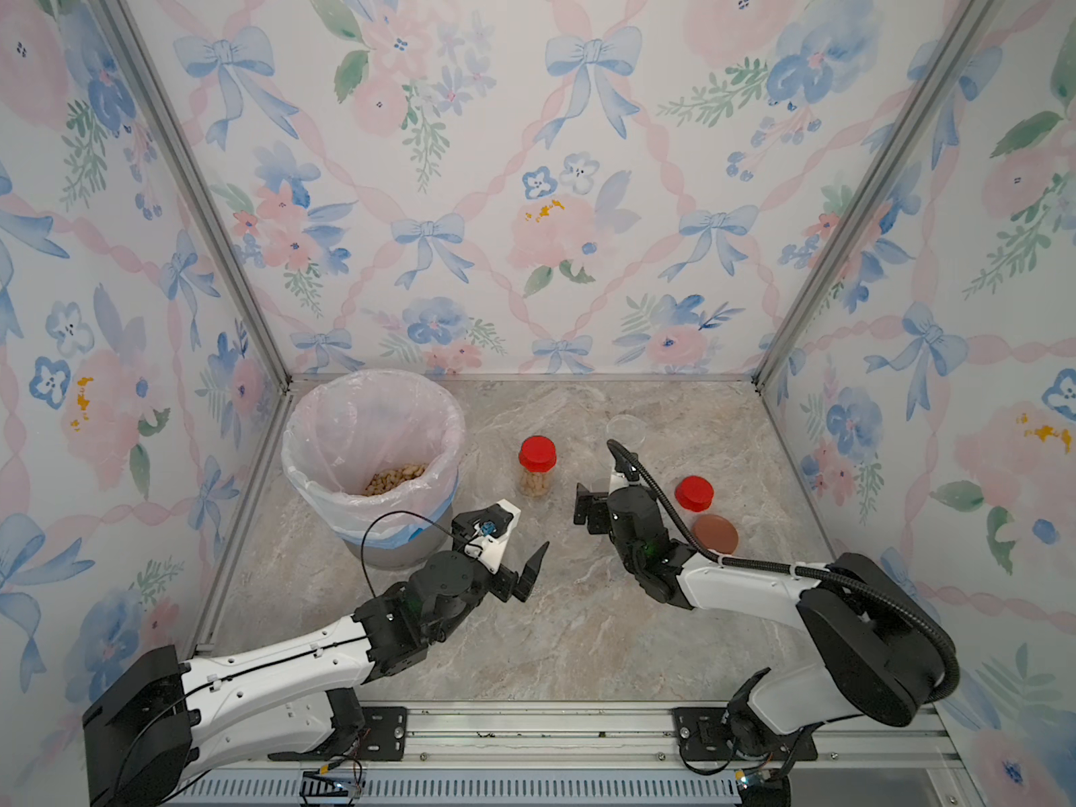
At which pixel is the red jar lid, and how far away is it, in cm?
(695, 493), 101.3 cm
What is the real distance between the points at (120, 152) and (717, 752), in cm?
124.1
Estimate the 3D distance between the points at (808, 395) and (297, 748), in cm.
114.8
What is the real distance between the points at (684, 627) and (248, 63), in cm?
114.6
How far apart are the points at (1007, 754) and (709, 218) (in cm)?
93.1
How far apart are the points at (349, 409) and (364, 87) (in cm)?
51.6
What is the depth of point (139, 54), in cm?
73.3
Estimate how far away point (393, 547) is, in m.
0.756
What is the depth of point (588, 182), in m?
0.909
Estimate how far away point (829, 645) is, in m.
0.462
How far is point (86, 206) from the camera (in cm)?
66.2
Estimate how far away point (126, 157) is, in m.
0.747
